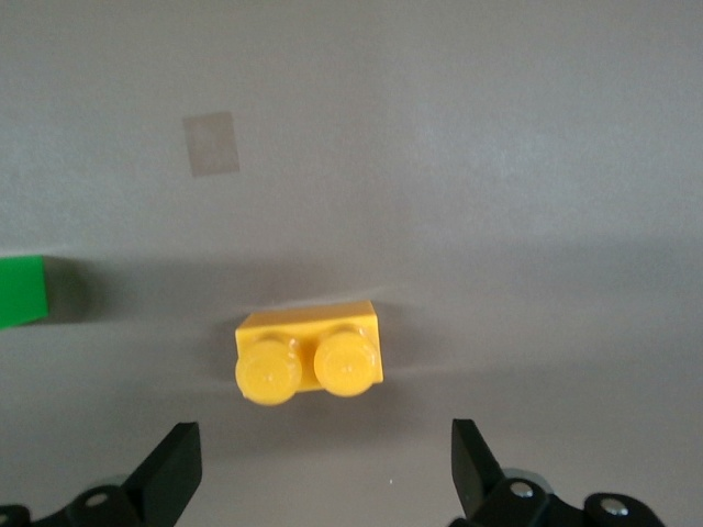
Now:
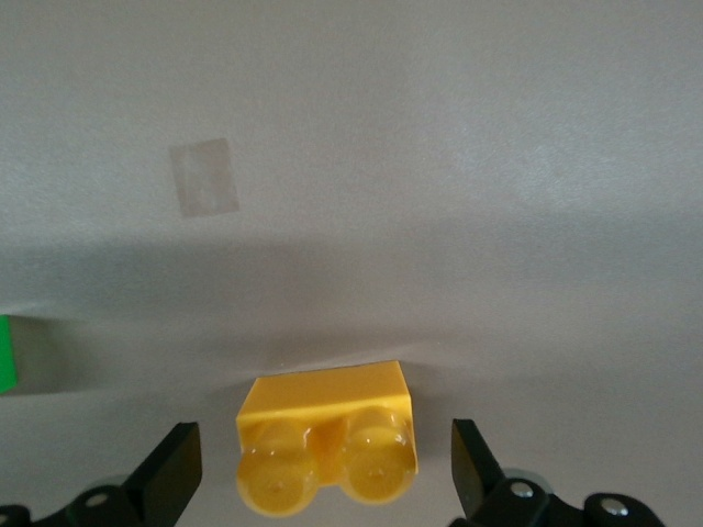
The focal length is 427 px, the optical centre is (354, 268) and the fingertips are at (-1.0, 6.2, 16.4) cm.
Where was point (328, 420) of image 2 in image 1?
[309, 334]
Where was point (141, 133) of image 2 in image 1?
[159, 105]
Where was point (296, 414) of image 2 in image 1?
[283, 329]
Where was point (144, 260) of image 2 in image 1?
[159, 211]
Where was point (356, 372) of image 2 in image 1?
[334, 307]
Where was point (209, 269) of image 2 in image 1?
[213, 220]
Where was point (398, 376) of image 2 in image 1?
[368, 307]
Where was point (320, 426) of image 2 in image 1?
[302, 338]
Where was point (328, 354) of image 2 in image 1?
[312, 293]
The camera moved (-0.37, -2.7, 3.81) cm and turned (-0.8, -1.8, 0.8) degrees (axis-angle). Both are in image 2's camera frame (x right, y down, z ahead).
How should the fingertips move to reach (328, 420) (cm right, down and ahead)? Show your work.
Match in image 1: (309, 334)
Lens distortion: small
With the camera's turn undone = (309, 334) rotated by (0.8, 1.8, -0.8) degrees = (323, 328)
Parallax in y = 328 - 420 = -92 px
Pixels from centre = 328 - 268 = 60 px
Depth = (focal length * move down - pixels from centre * move ahead) / parallax = (427 * (-2.7) - 60 * 3.81) / (-92) = (-1152.9 - 228.6) / (-92) = -1381.5 / (-92) = 15.0 cm
Right of the camera = (x - centre x) * depth / focal length = (328 - 354) * 15.0 / 427 = -0.9 cm
Down from the camera = (y - centre y) * depth / focal length = (420 - 268) * 15.0 / 427 = 5.3 cm
Offset = (right, down, depth) - fingertips = (-0.9, 5.3, 15.0) - (-1.0, 6.2, 16.4) = (0.1, -0.9, -1.4) cm
Between the fingers? yes
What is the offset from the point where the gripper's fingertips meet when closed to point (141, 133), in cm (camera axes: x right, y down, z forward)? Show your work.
Match in image 1: (159, 105)
Lens distortion: small
With the camera's turn undone = (159, 105) rotated by (0.8, 1.8, -0.8) degrees = (172, 103)
Parallax in x = 172 - 141 = 31 px
Pixels from centre = 172 - 354 = -182 px
Depth = (focal length * move right - pixels from centre * move ahead) / parallax = (427 * (-0.37) - (-182) * 3.81) / 31 = (-157.99 - (-693.42)) / 31 = 535.43 / 31 = 17.3 cm
Right of the camera = (x - centre x) * depth / focal length = (141 - 354) * 17.3 / 427 = -8.6 cm
Down from the camera = (y - centre y) * depth / focal length = (133 - 268) * 17.3 / 427 = -5.5 cm
Offset = (right, down, depth) - fingertips = (-8.6, -5.5, 17.3) - (-1.0, 6.2, 16.4) = (-7.6, -11.7, 0.9) cm
Between the fingers? no
